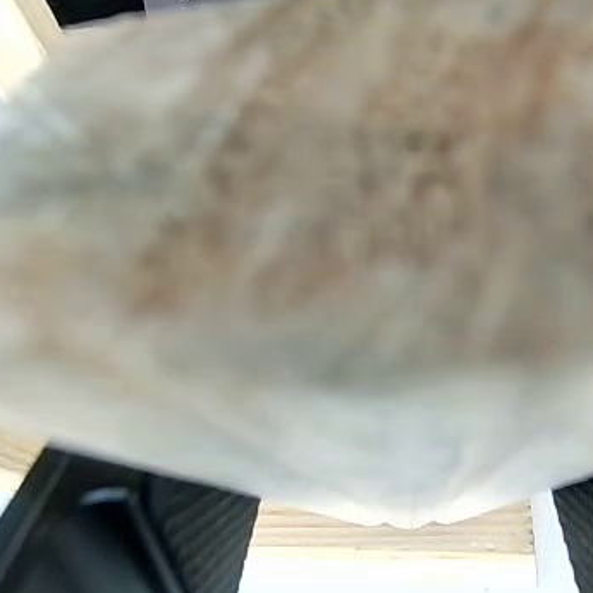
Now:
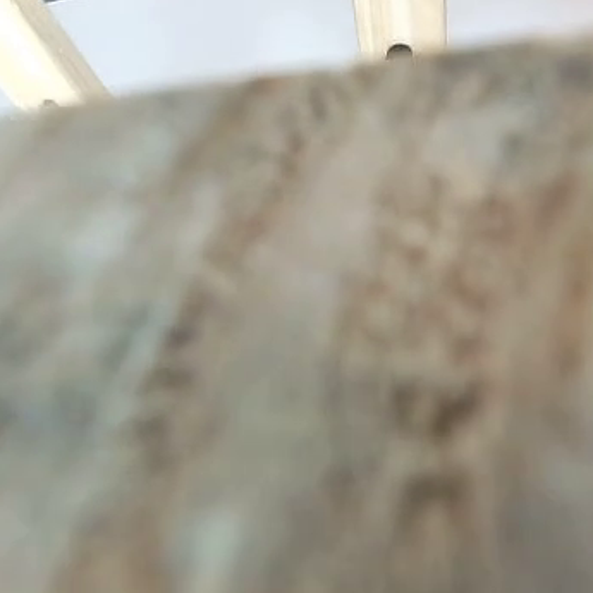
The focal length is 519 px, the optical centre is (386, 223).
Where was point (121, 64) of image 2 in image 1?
hidden
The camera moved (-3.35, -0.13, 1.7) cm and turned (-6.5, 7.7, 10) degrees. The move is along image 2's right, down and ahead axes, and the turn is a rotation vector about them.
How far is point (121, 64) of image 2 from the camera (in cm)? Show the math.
Match in image 1: hidden, so can't triangulate
Depth ~ 52.5 cm
